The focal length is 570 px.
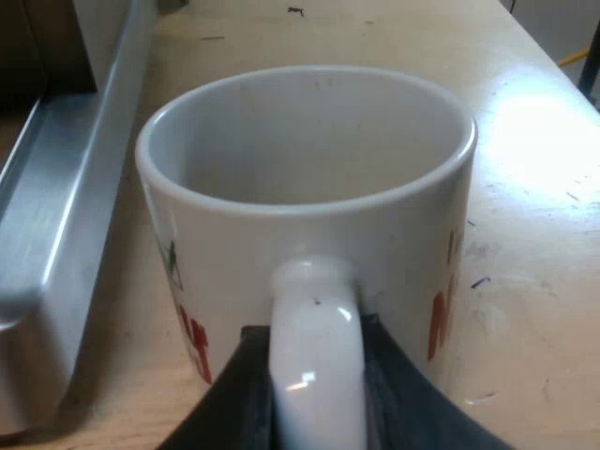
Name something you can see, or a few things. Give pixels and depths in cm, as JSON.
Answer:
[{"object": "mug", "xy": [309, 159], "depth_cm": 18.5}, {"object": "handle", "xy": [314, 366], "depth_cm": 9.2}]

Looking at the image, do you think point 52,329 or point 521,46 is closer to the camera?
point 52,329

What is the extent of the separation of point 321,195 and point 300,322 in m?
0.096

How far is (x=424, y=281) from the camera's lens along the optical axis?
0.139m

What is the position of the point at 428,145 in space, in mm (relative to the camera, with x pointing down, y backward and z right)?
(-25, -161, 34)

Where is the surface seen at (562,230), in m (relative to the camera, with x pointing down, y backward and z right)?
(-0.002, -0.263, 0.116)

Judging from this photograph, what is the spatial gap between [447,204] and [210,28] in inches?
13.58

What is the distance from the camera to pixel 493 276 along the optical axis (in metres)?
0.243

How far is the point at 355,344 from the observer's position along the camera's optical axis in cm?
9.6

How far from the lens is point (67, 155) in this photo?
0.214 meters

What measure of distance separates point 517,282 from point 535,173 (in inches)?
3.16

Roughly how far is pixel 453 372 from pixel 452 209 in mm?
97

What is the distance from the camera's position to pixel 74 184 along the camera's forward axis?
203 mm

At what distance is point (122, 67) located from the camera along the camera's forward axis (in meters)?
0.278

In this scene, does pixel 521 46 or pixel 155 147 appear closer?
pixel 155 147

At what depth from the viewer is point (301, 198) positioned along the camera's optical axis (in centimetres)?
19.1

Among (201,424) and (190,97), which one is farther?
(190,97)

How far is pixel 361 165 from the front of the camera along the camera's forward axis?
0.183 m
